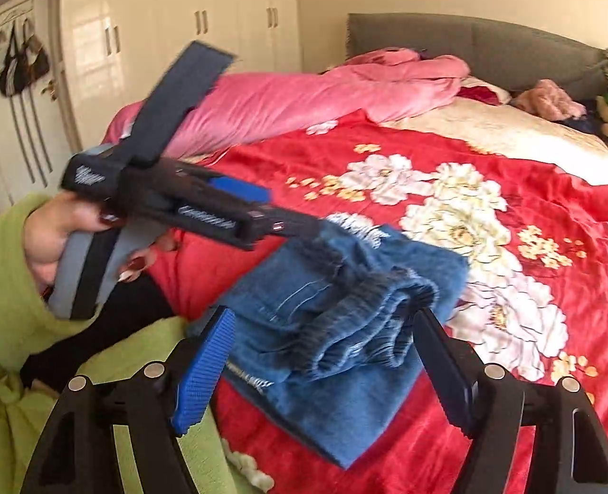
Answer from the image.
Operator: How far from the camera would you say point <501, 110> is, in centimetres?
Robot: 112.7 cm
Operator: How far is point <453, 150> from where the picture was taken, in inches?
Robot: 21.6 in
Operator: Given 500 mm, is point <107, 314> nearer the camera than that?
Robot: yep
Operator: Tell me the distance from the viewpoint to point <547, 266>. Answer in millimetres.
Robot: 276 mm
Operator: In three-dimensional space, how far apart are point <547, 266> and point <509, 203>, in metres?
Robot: 0.164 m
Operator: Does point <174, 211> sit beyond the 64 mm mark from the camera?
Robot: yep
